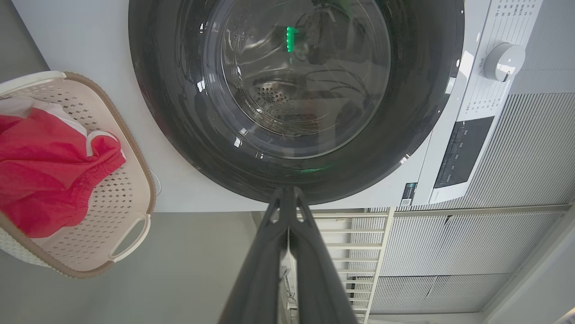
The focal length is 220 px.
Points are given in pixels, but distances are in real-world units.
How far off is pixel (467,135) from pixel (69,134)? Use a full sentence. Pixel (467,135) lies at a distance from pixel (69,134) of about 68.7 cm.
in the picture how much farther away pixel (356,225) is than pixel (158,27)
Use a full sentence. Relative to the camera, pixel (356,225) is deeper than pixel (158,27) by 146.2 cm.
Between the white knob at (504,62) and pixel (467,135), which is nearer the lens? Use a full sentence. Of the white knob at (504,62) and pixel (467,135), the one nearer the lens is the white knob at (504,62).
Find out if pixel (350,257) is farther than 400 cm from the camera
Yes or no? no
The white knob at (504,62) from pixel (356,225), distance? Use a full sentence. Going straight from the white knob at (504,62) to pixel (356,225) covers 162.3 cm.
